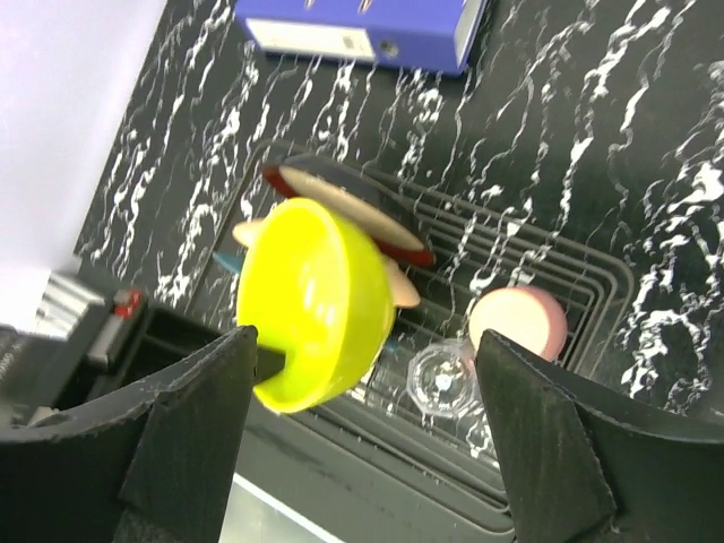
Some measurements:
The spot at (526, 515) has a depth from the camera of 0.100 meters.
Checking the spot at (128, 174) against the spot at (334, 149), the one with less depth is the spot at (334, 149).
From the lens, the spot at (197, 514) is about 0.099 meters away.
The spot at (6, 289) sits 0.705 meters from the camera.
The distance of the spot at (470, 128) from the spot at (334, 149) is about 0.180 meters.
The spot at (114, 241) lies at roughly 0.723 meters from the camera.
